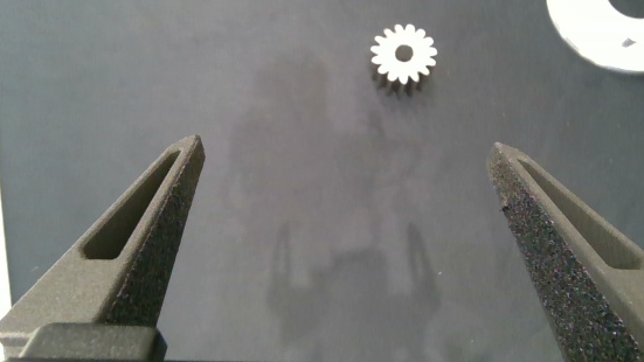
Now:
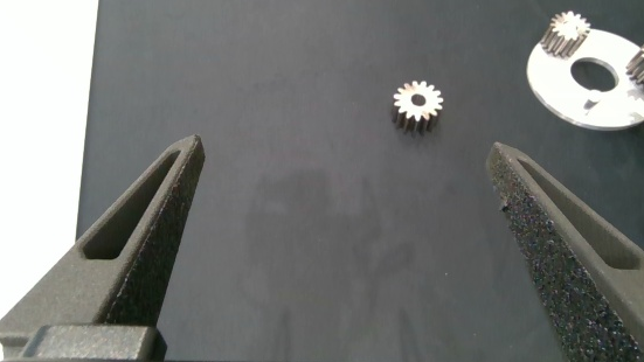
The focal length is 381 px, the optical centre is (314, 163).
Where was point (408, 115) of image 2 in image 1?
[391, 76]
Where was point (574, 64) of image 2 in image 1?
out of view
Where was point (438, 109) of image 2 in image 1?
[431, 65]
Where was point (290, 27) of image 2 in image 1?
out of view
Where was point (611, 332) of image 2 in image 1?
on the gripper
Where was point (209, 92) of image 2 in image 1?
[137, 53]
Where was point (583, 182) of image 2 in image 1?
[609, 146]
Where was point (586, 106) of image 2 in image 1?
[624, 45]
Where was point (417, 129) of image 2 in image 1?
[404, 90]
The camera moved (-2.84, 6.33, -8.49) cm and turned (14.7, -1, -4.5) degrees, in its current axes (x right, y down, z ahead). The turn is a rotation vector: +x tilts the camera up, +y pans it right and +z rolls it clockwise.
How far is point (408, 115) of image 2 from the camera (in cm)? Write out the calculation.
In image 1: (391, 76)
Lens distortion: small
With the camera's turn undone = (391, 76) rotated by (-14.7, 1, 4.5) degrees = (399, 181)
Disparity in y = 181 - 115 = 66 px
Pixels from centre = 181 - 163 = 18 px
Depth = (focal length × move down - pixels from centre × move ahead) / disparity = (381 × 6.33 - 18 × (-8.49)) / 66 = (2411.73 - (-152.82)) / 66 = 2564.55 / 66 = 38.9 cm
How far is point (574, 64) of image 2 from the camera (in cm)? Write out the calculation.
In image 1: out of view, so can't triangulate
Depth ≈ 44.3 cm
